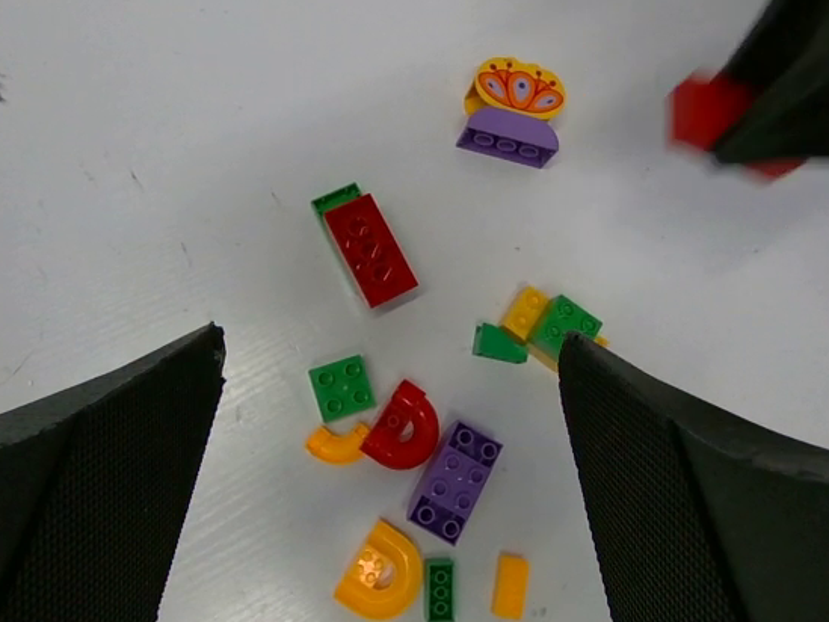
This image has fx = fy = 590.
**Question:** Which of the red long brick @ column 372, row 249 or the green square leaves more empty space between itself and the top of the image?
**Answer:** the green square

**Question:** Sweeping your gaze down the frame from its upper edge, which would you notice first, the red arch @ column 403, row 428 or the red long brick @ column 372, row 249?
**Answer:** the red long brick

